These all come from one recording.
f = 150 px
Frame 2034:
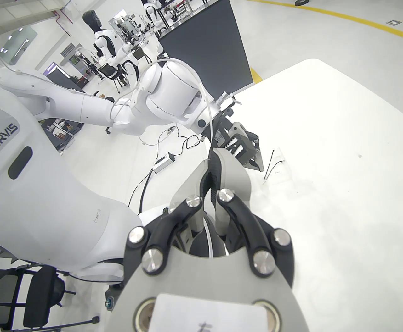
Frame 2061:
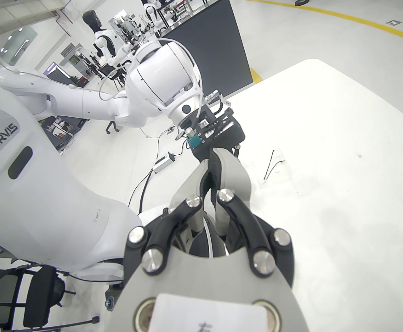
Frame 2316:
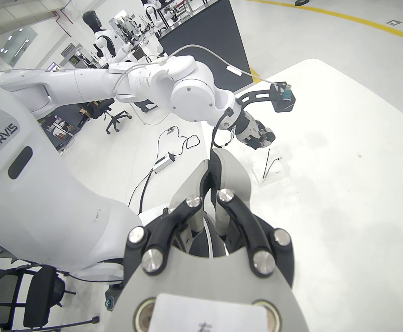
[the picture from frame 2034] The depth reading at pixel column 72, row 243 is 35 centimetres.
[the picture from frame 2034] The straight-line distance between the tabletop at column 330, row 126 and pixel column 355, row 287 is 41 centimetres.
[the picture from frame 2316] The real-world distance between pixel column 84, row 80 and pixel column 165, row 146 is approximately 175 centimetres.
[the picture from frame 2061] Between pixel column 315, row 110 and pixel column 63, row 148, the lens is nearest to pixel column 315, row 110.
